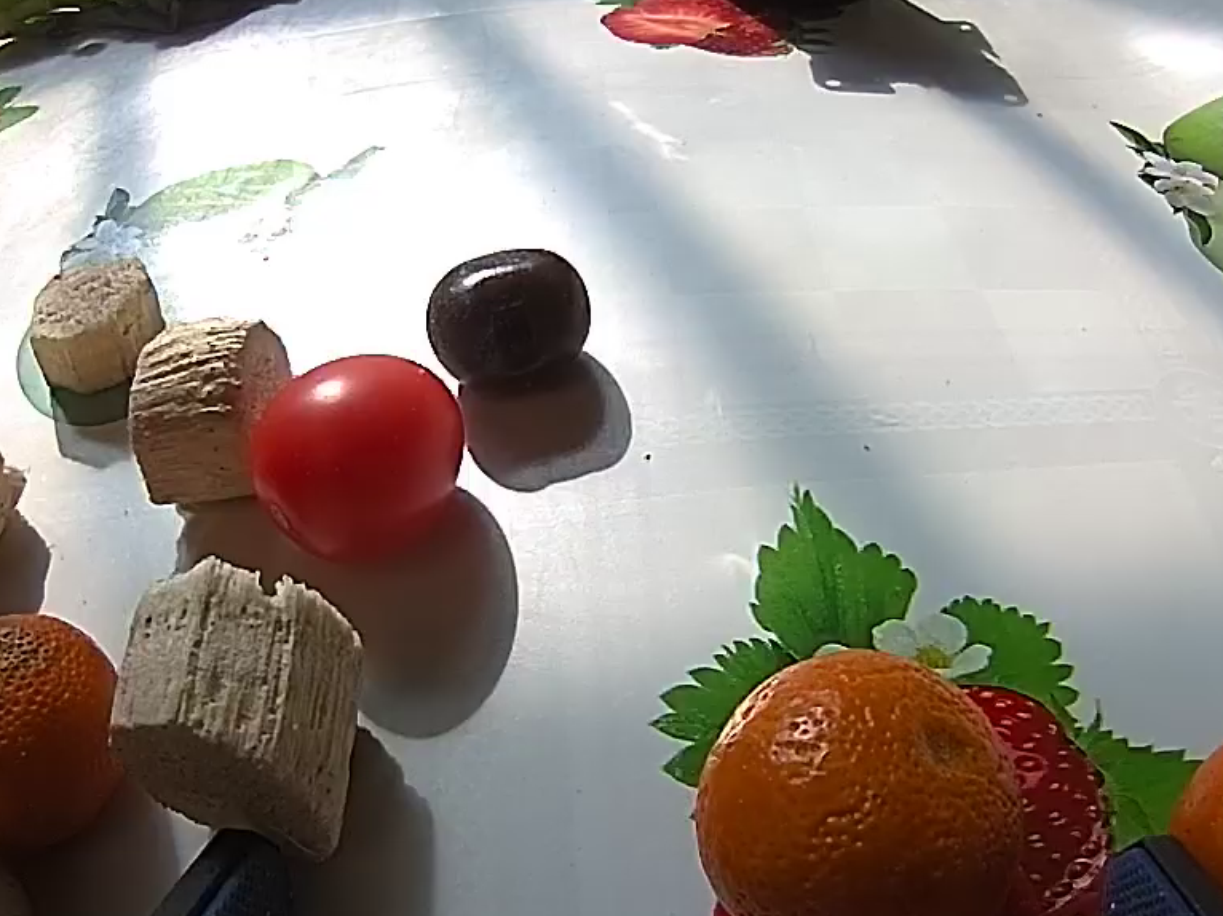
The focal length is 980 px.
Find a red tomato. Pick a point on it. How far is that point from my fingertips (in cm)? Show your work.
Where the fingertips would meet: pixel (703, 827), depth ≈ 12.9 cm
Red tomato: pixel (360, 439), depth ≈ 12.2 cm
Forward = object depth − fingertip depth = 12.2 − 12.9 = -0.7 cm
Right of the fingertips ≈ -4.5 cm
Down from the fingertips ≈ -5.2 cm
Total distance = √(forward² + right² + down²) = √((-0.7)² + (-4.5)² + (-5.2)²) = 6.9 cm
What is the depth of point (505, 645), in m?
0.130
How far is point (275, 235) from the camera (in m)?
0.189
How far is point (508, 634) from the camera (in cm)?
13.1
